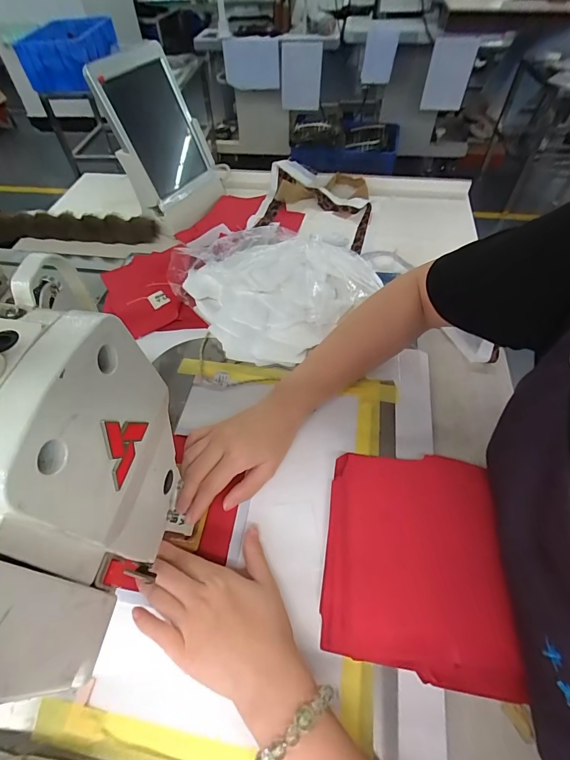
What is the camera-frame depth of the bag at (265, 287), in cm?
52.0
